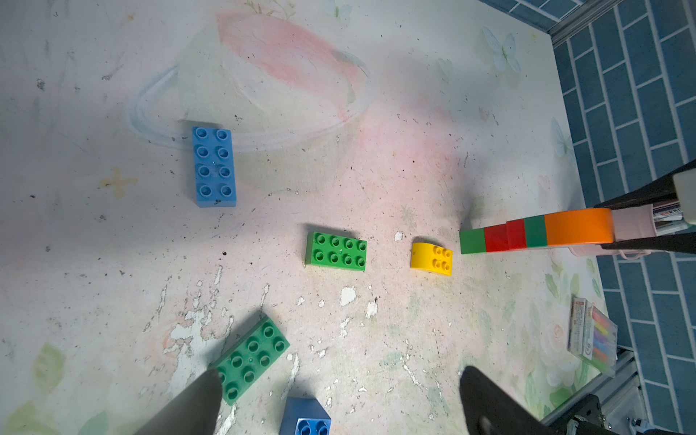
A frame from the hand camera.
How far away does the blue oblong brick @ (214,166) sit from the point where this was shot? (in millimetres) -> I'd say 215 mm.
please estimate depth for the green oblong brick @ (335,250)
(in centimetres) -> The green oblong brick @ (335,250) sits about 25.4 cm away.
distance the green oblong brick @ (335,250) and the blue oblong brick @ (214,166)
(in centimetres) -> ~13.4 cm
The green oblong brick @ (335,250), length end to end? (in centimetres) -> Around 6.5 cm long.
